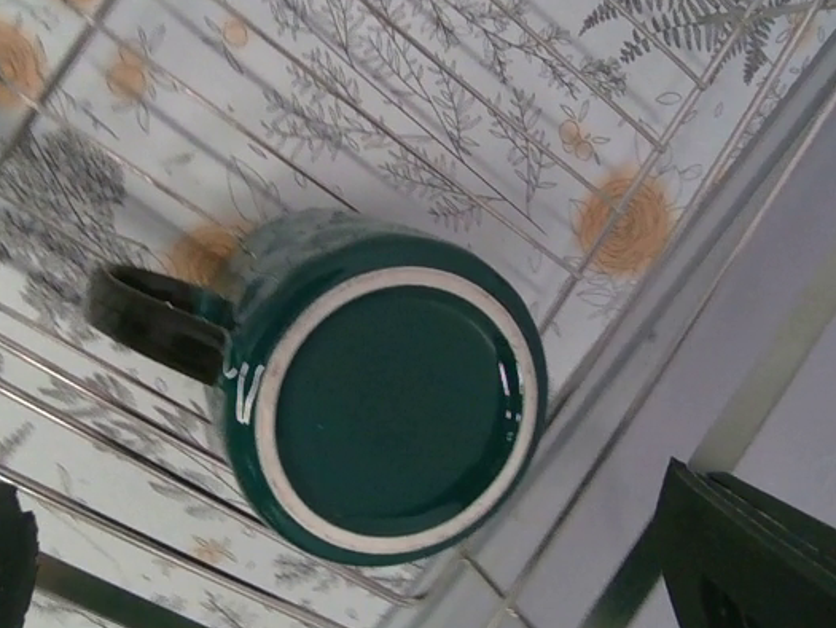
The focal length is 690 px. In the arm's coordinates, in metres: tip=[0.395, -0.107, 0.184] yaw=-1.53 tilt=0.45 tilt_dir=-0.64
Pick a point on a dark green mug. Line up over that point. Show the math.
Dark green mug: pixel (359, 333)
Going straight down, the gripper lands at: (285, 398)
Gap right in the picture ≈ 0.018 m
Gap up in the picture ≈ 0.013 m
Picture right, in the arm's axes = (cos(yaw), sin(yaw)) = (cos(-1.53), sin(-1.53)) = (0.041, -0.999)
Picture up, in the arm's axes = (-sin(yaw), cos(yaw)) = (0.999, 0.041)
Move = gap right · picture right + gap up · picture up = 0.018 · (0.041, -0.999) + 0.013 · (0.999, 0.041) = (0.014, -0.017) m
Goal = tip + move = (0.395, -0.107) + (0.014, -0.017) = (0.409, -0.124) m
Distance to move = √(0.014² + (-0.017)²) = 0.022 m
Lined up already (within 0.02 m)? 0.022 ≥ 0.02, so no
